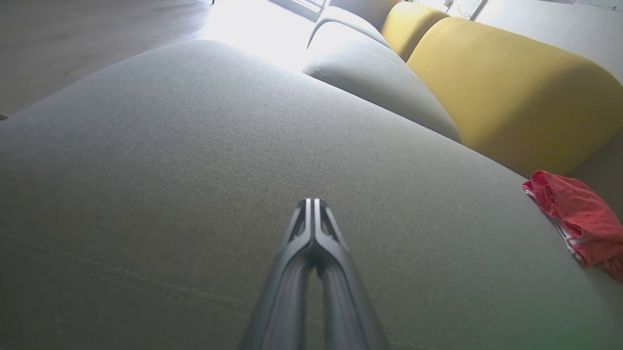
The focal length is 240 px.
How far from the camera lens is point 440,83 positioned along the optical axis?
3.650 ft

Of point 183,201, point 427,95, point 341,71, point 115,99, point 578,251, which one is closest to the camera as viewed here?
point 183,201

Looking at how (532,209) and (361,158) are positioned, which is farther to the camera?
(532,209)

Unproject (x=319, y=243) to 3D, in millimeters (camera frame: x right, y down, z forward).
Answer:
(2, 19, 79)

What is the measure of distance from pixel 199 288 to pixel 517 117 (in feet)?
3.00

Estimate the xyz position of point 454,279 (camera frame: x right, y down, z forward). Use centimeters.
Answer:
(14.7, 9.8, 24.3)

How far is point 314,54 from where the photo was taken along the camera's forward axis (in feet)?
2.67

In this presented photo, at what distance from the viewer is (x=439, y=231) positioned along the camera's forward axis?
27.4 centimetres

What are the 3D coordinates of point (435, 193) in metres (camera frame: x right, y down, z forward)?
(0.166, 0.011, 0.320)

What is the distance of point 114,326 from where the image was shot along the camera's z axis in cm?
14.7

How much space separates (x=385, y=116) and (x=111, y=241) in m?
0.45

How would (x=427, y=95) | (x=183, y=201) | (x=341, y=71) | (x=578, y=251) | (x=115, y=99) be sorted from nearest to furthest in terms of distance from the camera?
(x=183, y=201)
(x=115, y=99)
(x=578, y=251)
(x=341, y=71)
(x=427, y=95)

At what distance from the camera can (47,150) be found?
0.581 feet

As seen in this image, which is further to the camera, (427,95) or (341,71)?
(427,95)

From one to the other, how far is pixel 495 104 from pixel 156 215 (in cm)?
97.0

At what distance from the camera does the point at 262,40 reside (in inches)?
73.50

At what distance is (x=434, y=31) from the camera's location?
139.7 centimetres

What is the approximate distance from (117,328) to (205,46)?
443 millimetres

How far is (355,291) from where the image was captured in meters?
0.06

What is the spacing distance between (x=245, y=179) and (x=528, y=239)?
40.8 centimetres

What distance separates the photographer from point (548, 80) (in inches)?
24.99

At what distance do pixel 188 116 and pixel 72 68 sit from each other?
1029 mm

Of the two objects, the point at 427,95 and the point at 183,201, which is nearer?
the point at 183,201
